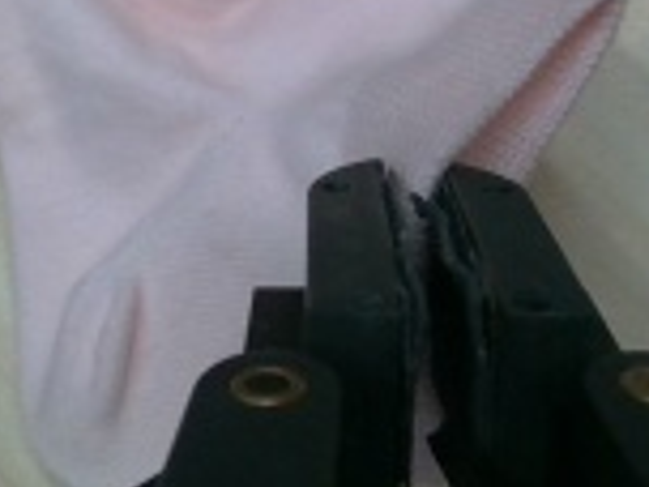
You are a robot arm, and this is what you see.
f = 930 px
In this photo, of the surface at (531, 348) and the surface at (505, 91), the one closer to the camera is the surface at (531, 348).
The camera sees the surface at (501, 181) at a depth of 4 inches.
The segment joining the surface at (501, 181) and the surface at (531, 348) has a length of 1 inch.
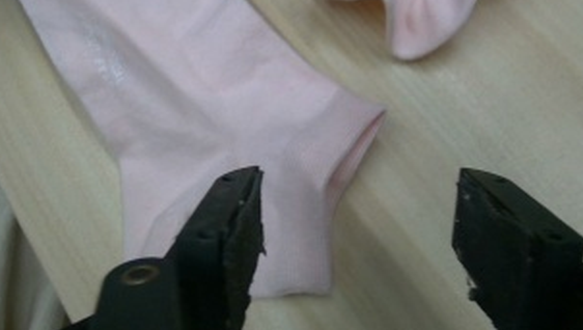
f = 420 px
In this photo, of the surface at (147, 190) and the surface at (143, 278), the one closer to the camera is the surface at (143, 278).
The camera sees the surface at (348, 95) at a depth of 6 inches.
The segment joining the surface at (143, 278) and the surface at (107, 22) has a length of 5 inches.
